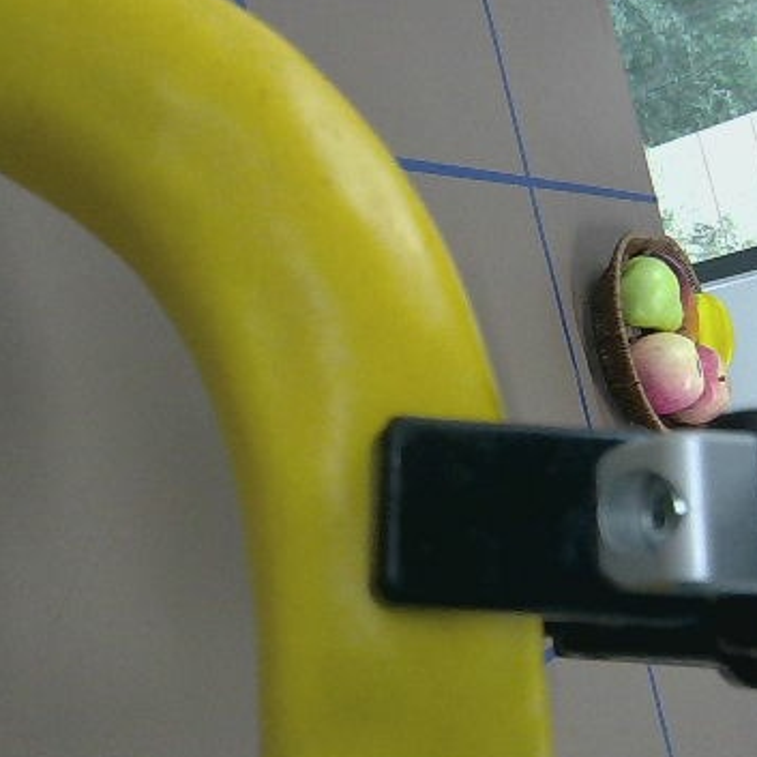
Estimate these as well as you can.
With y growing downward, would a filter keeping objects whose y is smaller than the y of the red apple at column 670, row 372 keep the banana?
yes
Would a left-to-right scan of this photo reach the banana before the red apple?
yes
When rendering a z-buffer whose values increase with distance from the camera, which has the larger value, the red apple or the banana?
the red apple
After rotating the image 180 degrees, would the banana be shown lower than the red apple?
yes
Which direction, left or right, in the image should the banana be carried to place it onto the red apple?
right
